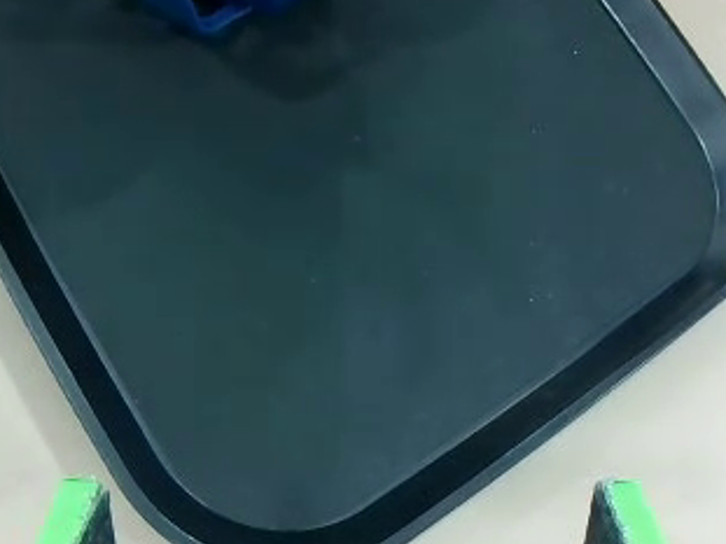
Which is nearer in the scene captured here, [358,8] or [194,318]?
[194,318]

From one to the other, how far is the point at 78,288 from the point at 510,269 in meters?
0.142

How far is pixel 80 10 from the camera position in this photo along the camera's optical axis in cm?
27.0

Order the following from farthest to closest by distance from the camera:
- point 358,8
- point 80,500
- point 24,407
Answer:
1. point 358,8
2. point 24,407
3. point 80,500

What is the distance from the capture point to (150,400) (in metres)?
0.242

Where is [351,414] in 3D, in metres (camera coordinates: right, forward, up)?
(-0.004, 0.256, -0.044)

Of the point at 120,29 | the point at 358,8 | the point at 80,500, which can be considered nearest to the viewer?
the point at 80,500

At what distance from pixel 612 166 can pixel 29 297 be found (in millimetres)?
210

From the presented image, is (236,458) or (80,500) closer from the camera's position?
(80,500)

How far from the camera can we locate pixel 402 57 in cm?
29.5

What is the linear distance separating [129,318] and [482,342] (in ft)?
0.370

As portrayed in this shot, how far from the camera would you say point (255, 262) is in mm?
261

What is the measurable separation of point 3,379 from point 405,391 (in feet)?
0.408

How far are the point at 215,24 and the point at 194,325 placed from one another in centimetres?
10.4

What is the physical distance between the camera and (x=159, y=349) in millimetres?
247

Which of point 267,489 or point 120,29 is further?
point 120,29

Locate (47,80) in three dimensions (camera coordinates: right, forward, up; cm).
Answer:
(-10.5, 26.1, 6.4)

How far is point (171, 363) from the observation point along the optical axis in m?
0.247

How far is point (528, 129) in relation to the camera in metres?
0.299

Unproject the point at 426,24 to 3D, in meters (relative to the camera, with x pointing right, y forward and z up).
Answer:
(0.024, 0.301, 0.092)

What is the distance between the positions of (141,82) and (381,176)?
0.087 m

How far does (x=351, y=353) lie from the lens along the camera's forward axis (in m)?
0.261

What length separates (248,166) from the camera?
26.9 cm
